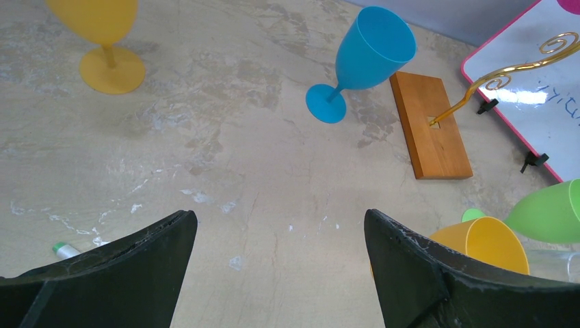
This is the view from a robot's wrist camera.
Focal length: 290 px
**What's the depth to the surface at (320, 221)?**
0.415 metres

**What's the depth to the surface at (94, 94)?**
0.365 metres

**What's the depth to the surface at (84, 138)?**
0.344 metres

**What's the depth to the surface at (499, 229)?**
0.308 metres

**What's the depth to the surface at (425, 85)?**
0.573 metres

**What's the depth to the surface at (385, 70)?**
0.350 metres

